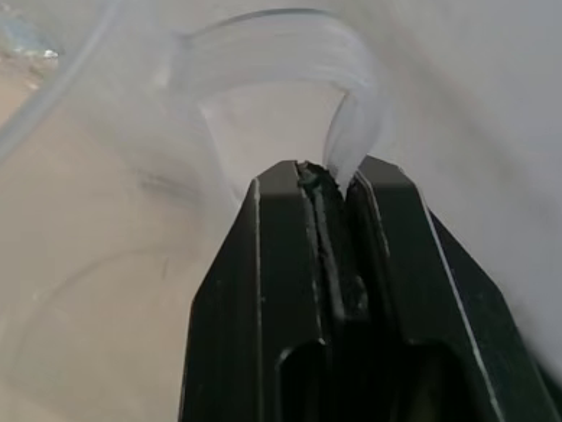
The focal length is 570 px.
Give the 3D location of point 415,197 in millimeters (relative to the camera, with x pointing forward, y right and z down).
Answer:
(73, 17, -2)

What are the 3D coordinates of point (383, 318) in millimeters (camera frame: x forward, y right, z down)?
(60, 11, 11)

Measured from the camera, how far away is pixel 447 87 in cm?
49.5

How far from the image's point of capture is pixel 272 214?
0.228ft

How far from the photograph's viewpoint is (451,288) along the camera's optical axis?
0.063 m

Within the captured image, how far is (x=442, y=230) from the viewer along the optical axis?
0.236 feet

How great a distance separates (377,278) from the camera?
6.3 centimetres

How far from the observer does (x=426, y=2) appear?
0.463 metres

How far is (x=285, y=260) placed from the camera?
0.209ft

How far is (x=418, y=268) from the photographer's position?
6.4 centimetres

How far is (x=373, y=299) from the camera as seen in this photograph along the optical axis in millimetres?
62
